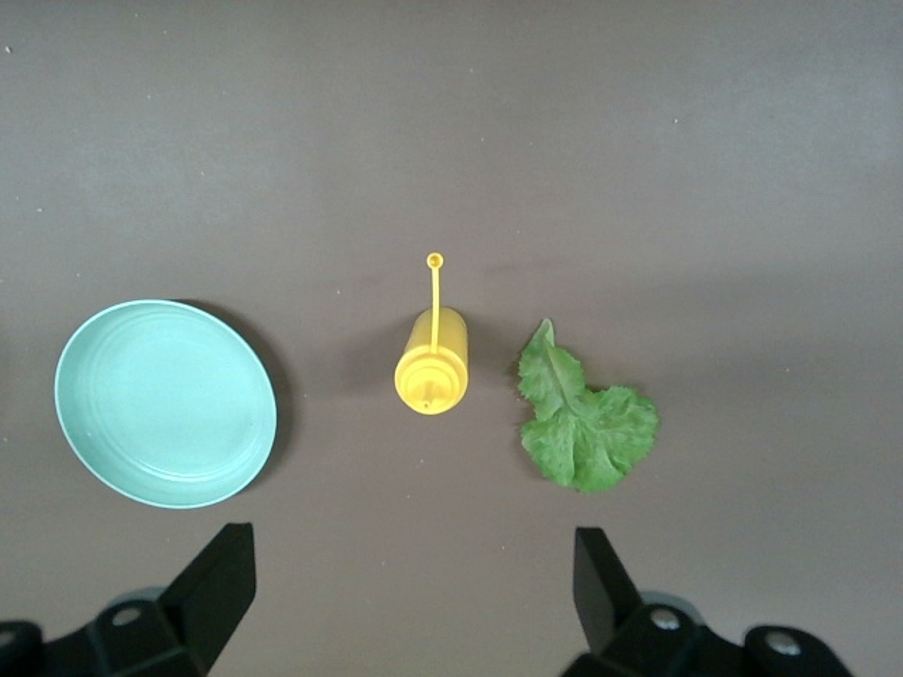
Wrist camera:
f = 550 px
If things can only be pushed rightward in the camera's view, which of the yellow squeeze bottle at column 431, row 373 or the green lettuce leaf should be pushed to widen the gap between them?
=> The green lettuce leaf
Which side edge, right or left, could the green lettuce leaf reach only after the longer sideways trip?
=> Left
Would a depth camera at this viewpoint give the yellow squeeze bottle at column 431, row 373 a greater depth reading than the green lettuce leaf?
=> No
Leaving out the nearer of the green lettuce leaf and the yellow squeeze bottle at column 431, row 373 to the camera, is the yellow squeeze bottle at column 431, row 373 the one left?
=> No
